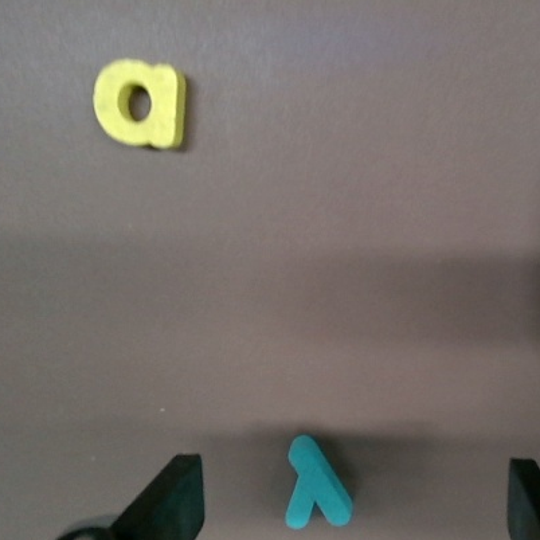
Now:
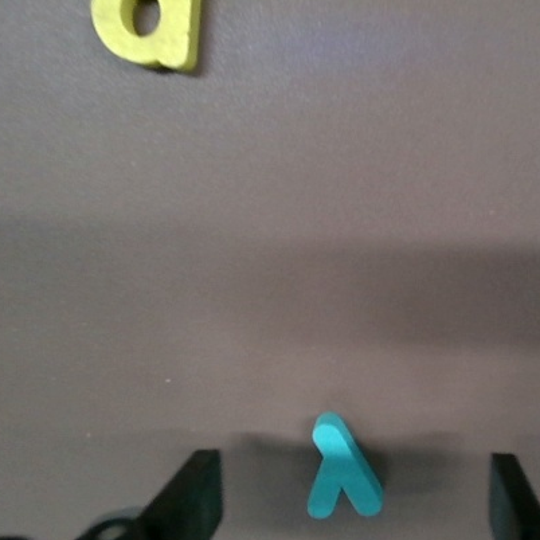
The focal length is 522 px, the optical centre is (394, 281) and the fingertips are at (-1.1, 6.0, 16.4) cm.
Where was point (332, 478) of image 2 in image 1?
[306, 493]
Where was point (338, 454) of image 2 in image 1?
[311, 473]
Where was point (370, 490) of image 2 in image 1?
[340, 503]
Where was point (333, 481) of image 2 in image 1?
[307, 496]
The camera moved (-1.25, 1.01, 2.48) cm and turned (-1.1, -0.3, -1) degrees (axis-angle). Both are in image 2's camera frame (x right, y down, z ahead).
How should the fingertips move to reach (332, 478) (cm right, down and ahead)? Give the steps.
In image 1: (306, 493)
Lens distortion: small
With the camera's turn undone = (306, 493) rotated by (1.1, 0.3, 1) degrees = (306, 480)
Disparity in x = 306 - 332 = -26 px
Pixels from centre = 306 - 394 = -88 px
Depth = (focal length * move right - pixels from centre * move ahead) / disparity = (522 * (-1.25) - (-88) * 2.48) / (-26) = (-652.5 - (-218.24)) / (-26) = -434.26 / (-26) = 16.7 cm
Right of the camera = (x - centre x) * depth / focal length = (332 - 394) * 16.7 / 522 = -2.0 cm
Down from the camera = (y - centre y) * depth / focal length = (478 - 281) * 16.7 / 522 = 6.3 cm
Offset = (right, down, depth) - fingertips = (-2.0, 6.3, 16.7) - (-1.1, 6.0, 16.4) = (-0.9, 0.3, 0.3) cm
If I closed now, would that point be between the fingertips? yes
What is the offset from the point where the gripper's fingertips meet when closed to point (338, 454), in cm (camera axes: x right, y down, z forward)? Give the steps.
In image 1: (311, 473)
Lens distortion: small
With the camera's turn undone = (311, 473) rotated by (1.1, 0.3, 1) degrees = (311, 460)
Disparity in x = 311 - 338 = -27 px
Pixels from centre = 311 - 394 = -83 px
Depth = (focal length * move right - pixels from centre * move ahead) / disparity = (522 * (-1.25) - (-83) * 2.48) / (-27) = (-652.5 - (-205.84)) / (-27) = -446.66 / (-27) = 16.5 cm
Right of the camera = (x - centre x) * depth / focal length = (338 - 394) * 16.5 / 522 = -1.8 cm
Down from the camera = (y - centre y) * depth / focal length = (454 - 281) * 16.5 / 522 = 5.5 cm
Offset = (right, down, depth) - fingertips = (-1.8, 5.5, 16.5) - (-1.1, 6.0, 16.4) = (-0.7, -0.5, 0.1) cm
If I closed now, would that point be between the fingertips? yes
